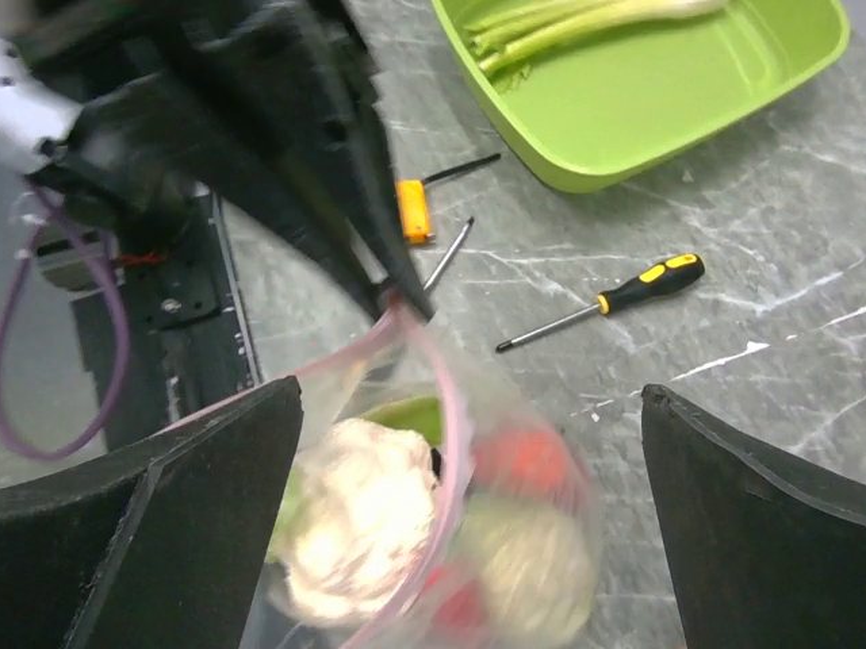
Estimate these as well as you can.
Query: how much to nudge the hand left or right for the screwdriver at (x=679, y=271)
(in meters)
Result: Right: 0.172 meters
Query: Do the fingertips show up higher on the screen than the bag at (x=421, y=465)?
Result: Yep
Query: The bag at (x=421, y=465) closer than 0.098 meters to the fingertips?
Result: Nope
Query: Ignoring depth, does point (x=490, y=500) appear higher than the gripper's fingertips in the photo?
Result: Nope
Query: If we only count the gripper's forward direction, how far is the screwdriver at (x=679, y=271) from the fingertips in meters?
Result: 0.285 meters
